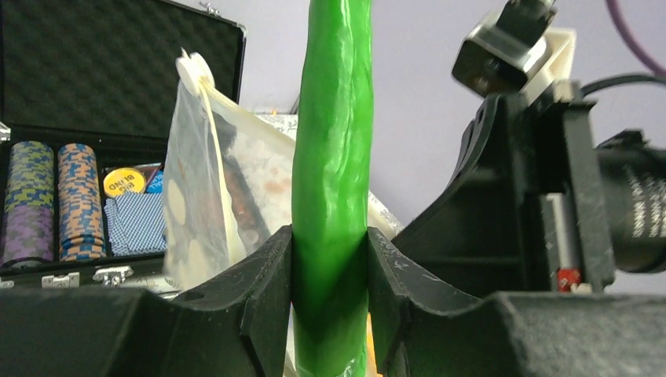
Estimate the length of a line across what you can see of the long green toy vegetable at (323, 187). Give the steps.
True size ~ 2.9 cm
Edge pixels: (293, 187), (367, 189)
Apparent size = sqrt((367 - 293)**2 + (189 - 187)**2) = 74 px
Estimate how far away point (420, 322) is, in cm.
5.4
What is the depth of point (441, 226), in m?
0.152
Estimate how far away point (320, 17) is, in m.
0.119
